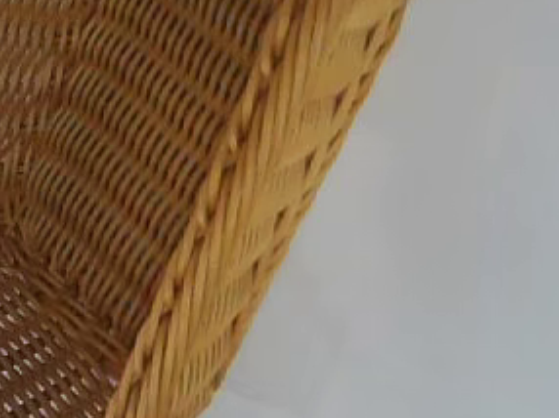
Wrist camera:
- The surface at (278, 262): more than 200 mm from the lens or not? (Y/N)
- Y
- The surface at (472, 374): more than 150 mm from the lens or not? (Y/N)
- Y
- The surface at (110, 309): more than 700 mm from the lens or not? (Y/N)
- N
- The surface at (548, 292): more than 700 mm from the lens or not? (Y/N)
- N
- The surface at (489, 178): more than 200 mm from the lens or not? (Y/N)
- Y
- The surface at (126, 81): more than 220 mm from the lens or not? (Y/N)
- Y
